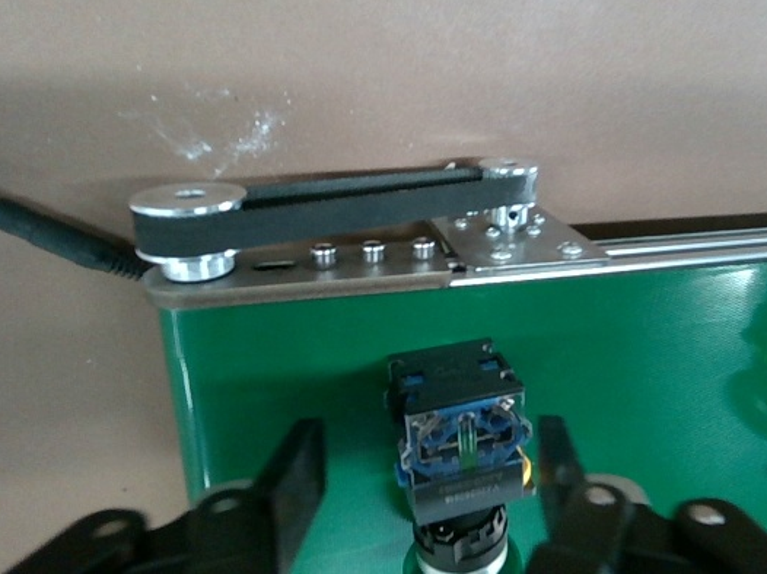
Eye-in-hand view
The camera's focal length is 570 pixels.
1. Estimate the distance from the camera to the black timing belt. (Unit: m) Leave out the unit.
0.153
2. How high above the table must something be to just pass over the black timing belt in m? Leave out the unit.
0.066
